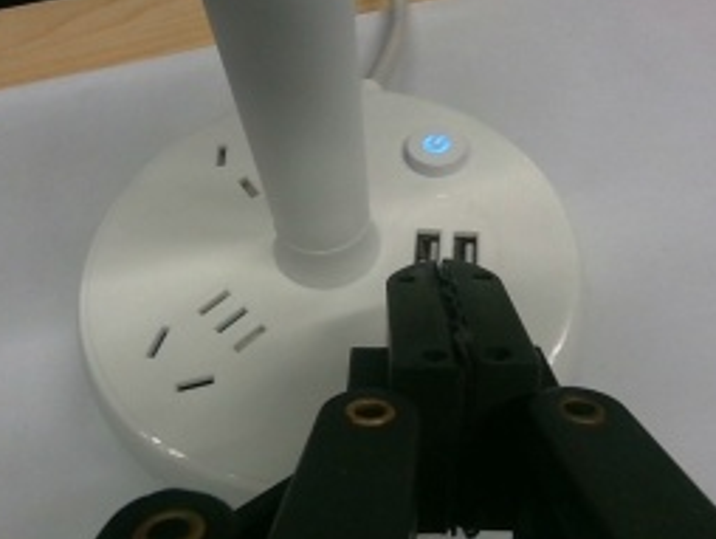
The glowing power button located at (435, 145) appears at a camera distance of 0.157 meters.
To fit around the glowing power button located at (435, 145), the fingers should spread 0.016 meters.
